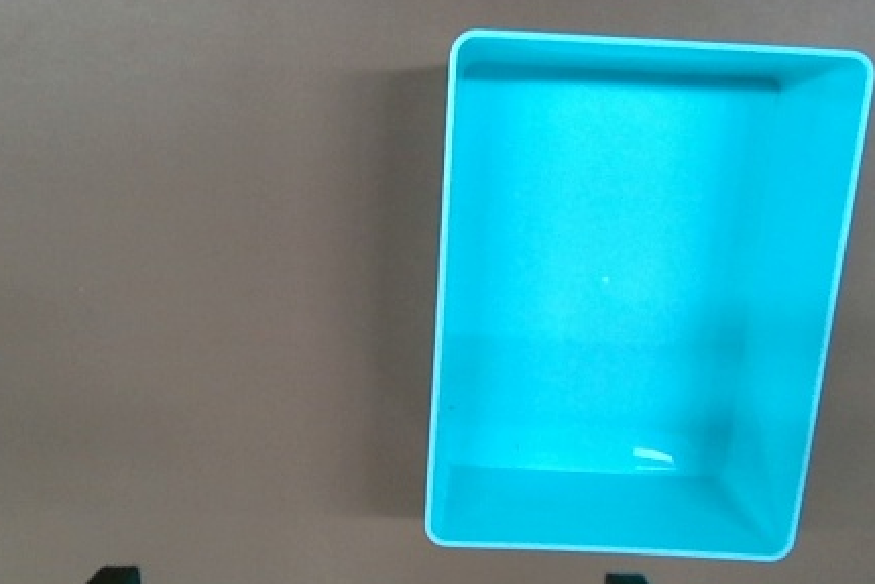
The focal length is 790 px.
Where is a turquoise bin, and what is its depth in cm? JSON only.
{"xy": [646, 200], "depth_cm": 56.8}
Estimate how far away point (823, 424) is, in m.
0.60
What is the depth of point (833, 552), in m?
0.63
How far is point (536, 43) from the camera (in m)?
0.47
